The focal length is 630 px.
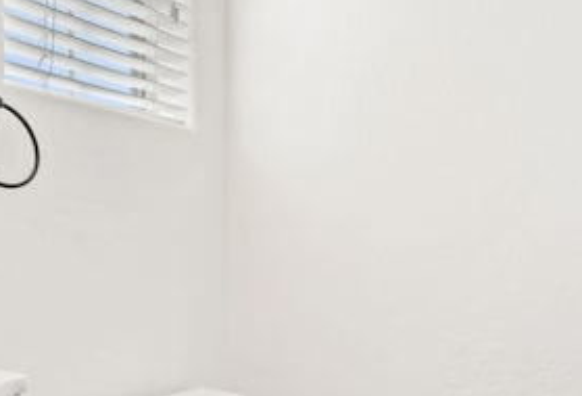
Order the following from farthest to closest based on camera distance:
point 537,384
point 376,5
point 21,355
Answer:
point 376,5 > point 537,384 > point 21,355

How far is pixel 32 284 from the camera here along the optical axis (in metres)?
1.17

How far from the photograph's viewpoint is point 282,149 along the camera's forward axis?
170 centimetres

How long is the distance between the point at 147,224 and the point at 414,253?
0.62 m

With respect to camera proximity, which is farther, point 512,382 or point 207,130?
point 207,130

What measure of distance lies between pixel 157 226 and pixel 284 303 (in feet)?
1.31

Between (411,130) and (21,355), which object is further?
(411,130)

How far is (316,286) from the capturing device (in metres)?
1.61

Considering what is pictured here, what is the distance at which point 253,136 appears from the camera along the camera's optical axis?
176 centimetres

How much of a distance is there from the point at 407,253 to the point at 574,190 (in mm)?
350

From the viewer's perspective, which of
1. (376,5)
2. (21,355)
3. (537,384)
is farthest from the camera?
(376,5)

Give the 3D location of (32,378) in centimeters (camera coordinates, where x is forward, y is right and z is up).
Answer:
(115, -51, -36)

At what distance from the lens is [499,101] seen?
1439 millimetres

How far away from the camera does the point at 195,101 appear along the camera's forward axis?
170 cm

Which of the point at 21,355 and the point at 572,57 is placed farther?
the point at 572,57

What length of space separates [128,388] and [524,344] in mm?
857

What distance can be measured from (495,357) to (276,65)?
0.91 metres

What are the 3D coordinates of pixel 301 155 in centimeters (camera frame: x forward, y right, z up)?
(167, 2, 10)

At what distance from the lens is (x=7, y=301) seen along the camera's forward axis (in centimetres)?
112

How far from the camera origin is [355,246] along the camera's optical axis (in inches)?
61.7

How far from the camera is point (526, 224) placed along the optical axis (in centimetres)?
139

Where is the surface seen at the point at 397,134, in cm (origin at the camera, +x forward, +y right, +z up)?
(154, 24, 14)

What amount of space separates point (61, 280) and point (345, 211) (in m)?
0.71
